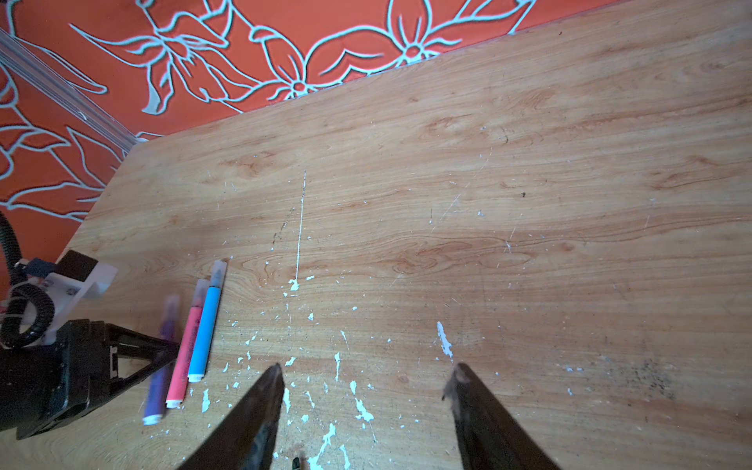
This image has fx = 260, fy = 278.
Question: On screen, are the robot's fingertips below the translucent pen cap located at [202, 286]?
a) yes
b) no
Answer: a

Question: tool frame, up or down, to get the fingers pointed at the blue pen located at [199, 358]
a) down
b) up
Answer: a

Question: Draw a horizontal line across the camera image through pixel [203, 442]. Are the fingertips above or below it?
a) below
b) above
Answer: b

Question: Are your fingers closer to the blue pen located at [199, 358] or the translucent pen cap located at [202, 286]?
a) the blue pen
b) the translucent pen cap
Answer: a

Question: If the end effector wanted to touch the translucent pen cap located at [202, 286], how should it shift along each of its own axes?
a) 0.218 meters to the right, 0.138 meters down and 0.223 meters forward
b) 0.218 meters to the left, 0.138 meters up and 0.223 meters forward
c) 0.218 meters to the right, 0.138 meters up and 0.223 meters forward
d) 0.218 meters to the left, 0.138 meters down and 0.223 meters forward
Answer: d

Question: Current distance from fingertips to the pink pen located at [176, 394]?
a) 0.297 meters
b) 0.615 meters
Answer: a

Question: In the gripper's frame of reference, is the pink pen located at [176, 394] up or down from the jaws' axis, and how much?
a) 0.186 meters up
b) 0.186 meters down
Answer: b

